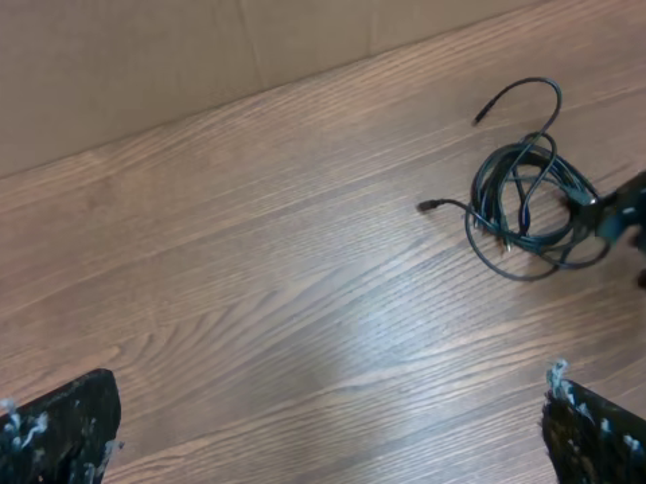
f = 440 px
Tell me the distance between the camera and the spot at pixel (x=304, y=424). I'd say 18.2 inches.
Give the depth of the tan board at (x=108, y=67) relative to the camera. Approximately 18.4 inches.
Measure how far the tan board at (x=108, y=67) and the spot at pixel (x=253, y=379) are from each other. Around 14.4 inches, point to point.
What's the as-the-crow-flies distance from the spot at pixel (x=432, y=117) to the spot at pixel (x=304, y=424)? About 15.6 inches.
is the spot at pixel (x=102, y=32) behind the spot at pixel (x=432, y=117) depth-wise
Yes or no? No.
What's the z-distance of the spot at pixel (x=166, y=221) from the camera? 21.2 inches, roughly.
